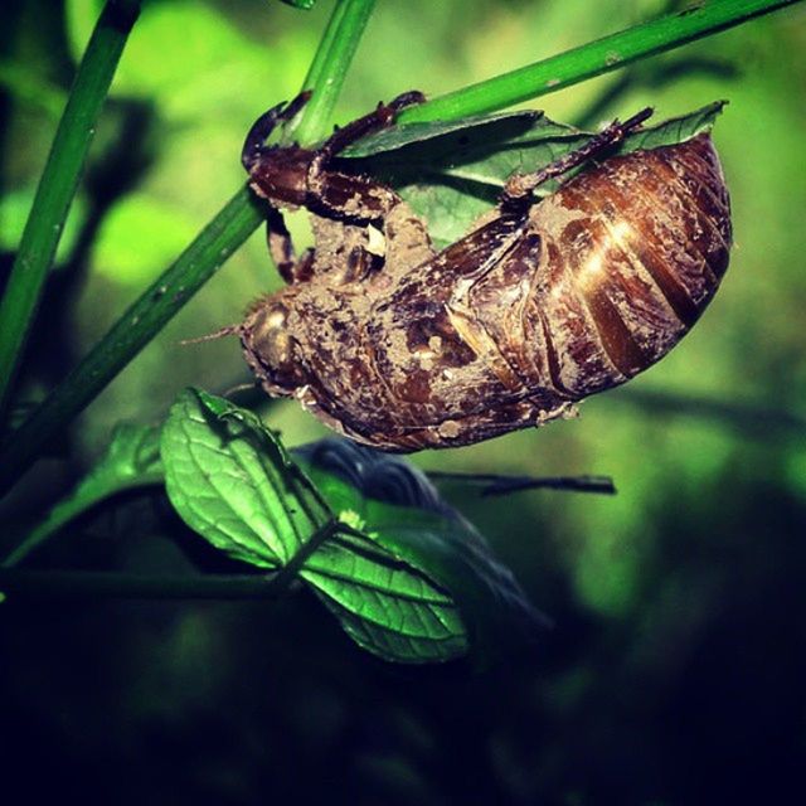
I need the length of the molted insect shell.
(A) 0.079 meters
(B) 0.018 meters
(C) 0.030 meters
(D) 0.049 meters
C
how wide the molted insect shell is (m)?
0.013 meters
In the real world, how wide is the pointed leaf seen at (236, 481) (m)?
0.007 meters
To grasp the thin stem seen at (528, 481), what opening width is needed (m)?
0.001 meters
